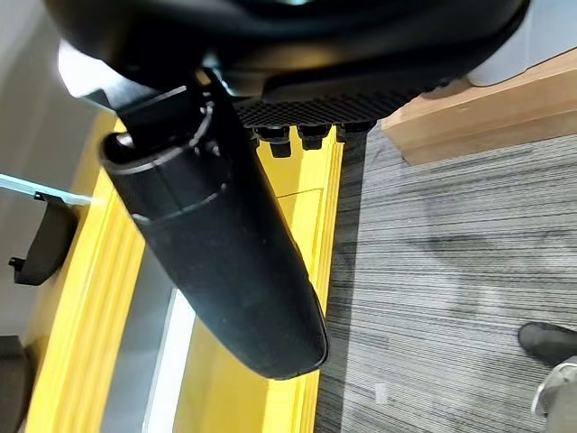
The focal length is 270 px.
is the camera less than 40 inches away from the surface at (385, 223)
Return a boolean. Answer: True
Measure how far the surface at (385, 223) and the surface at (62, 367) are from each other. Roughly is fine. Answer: 26 inches
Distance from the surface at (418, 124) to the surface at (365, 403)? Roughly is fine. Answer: 24 inches
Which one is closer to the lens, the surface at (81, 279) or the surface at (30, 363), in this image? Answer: The surface at (81, 279)
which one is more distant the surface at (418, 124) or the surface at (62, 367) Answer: The surface at (418, 124)
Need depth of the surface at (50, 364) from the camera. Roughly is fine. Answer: 13 inches
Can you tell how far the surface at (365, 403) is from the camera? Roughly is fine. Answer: 24 inches
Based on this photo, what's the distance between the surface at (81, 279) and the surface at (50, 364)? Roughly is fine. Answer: 4 inches
